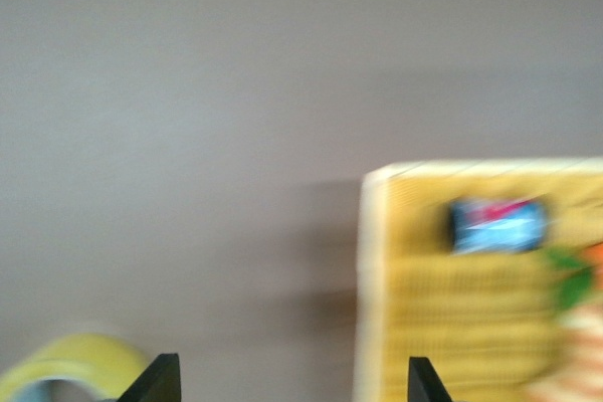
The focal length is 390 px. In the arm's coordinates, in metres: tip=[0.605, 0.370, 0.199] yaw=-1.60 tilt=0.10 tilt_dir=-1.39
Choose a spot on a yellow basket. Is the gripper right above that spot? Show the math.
Yellow basket: pixel (472, 312)
Where the gripper would land: (289, 268)
Offset right in the picture ≈ 0.178 m
Offset up in the picture ≈ -0.049 m
Picture right, in the arm's axes = (cos(yaw), sin(yaw)) = (cos(-1.60), sin(-1.60)) = (-0.029, -1.000)
Picture up, in the arm's axes = (-sin(yaw), cos(yaw)) = (1.000, -0.029)
Move = offset right · picture right + offset up · picture up = 0.178 · (-0.029, -1.000) + (-0.049) · (1.000, -0.029) = (-0.054, -0.177) m
Goal = tip + move = (0.605, 0.370) + (-0.054, -0.177) = (0.551, 0.193) m
Length of the move = √((-0.054)² + (-0.177)²) = 0.185 m
Lined up (within 0.02 m)? 0.185 ≥ 0.02, so no
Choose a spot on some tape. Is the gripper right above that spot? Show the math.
Tape: pixel (102, 363)
Where the gripper would land: (289, 268)
Offset right in the picture ≈ -0.162 m
Offset up in the picture ≈ -0.073 m
Picture right, in the arm's axes = (cos(yaw), sin(yaw)) = (cos(-1.60), sin(-1.60)) = (-0.029, -1.000)
Picture up, in the arm's axes = (-sin(yaw), cos(yaw)) = (1.000, -0.029)
Move = offset right · picture right + offset up · picture up = -0.162 · (-0.029, -1.000) + (-0.073) · (1.000, -0.029) = (-0.068, 0.164) m
Goal = tip + move = (0.605, 0.370) + (-0.068, 0.164) = (0.537, 0.534) m
Length of the move = √((-0.068)² + 0.164²) = 0.178 m
Lined up (within 0.02 m)? 0.178 ≥ 0.02, so no
